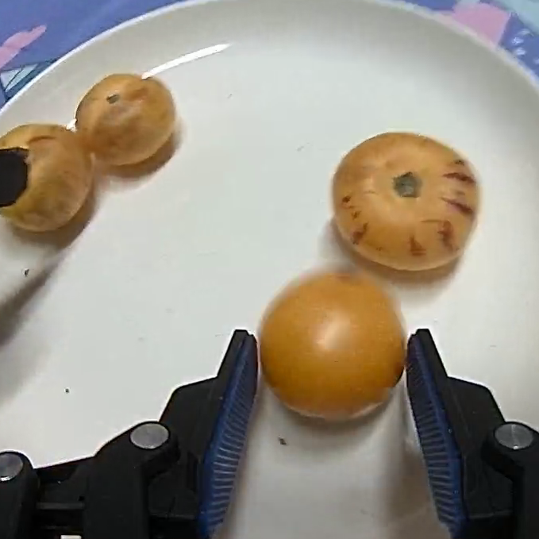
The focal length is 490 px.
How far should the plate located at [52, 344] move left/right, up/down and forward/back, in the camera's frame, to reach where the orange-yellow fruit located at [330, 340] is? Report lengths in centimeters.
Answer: Right: 9.9 cm, up: 1.8 cm and back: 4.6 cm
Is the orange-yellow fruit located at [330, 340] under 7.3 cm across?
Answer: Yes
